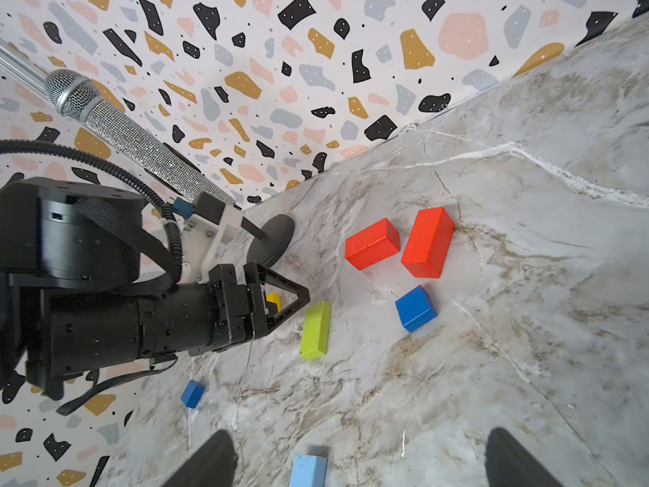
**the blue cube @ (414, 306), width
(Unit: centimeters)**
About 3.2cm across.

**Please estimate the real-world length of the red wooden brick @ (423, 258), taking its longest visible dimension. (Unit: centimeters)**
About 6.7cm.

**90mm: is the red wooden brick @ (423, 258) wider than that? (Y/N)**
N

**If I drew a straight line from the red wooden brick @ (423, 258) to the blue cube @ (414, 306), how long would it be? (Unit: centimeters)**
I get 4.3cm.

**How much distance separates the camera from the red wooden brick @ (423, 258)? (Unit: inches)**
Approximately 11.3in.

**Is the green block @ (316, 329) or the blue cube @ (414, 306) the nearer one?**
The blue cube is in front.

